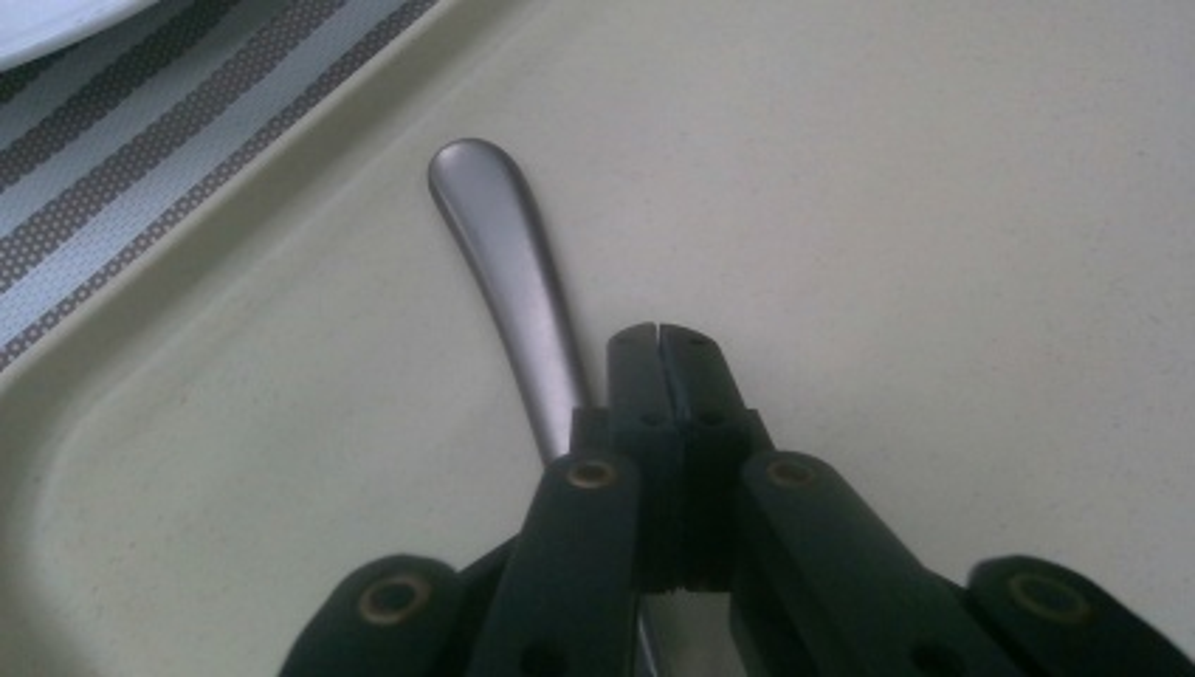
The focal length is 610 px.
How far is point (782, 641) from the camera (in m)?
0.063
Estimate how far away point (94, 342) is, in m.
0.115
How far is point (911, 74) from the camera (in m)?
0.134
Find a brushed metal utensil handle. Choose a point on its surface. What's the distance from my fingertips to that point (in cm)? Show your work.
Where the fingertips would meet: pixel (650, 379), depth ≈ 11.4 cm
Brushed metal utensil handle: pixel (511, 275), depth ≈ 12.1 cm
Ahead = object depth - fingertip depth = 12.1 - 11.4 = 0.7 cm
Right of the fingertips ≈ -2.7 cm
Down from the fingertips ≈ -2.0 cm
Straight-line distance = √(ahead² + right² + down²) = √(0.7² + (-2.7)² + (-2.0)²) = 3.4 cm
